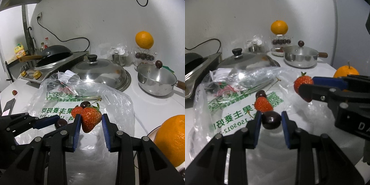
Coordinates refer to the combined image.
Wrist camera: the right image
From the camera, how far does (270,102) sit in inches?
8.31

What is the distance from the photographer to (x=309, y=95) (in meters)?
0.10

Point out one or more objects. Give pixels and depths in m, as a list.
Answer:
- dark cherry [271, 120]: 0.111 m

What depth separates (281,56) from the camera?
0.46 m

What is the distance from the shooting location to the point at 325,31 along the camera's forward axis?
1.734 feet

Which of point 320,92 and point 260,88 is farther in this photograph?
point 260,88

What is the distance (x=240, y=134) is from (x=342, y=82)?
0.451ft

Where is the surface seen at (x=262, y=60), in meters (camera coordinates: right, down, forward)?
(-0.055, -0.119, 0.308)

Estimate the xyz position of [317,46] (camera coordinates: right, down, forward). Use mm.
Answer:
(346, -385, 615)

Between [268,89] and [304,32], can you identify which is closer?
[268,89]

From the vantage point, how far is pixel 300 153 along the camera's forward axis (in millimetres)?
52

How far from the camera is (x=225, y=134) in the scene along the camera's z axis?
14.1 centimetres

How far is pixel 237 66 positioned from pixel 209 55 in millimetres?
439

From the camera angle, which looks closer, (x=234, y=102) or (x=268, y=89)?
(x=234, y=102)

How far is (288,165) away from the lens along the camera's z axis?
0.336 feet

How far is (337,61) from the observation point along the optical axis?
0.46 m

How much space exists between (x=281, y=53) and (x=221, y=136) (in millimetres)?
459

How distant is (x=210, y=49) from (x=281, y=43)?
494mm
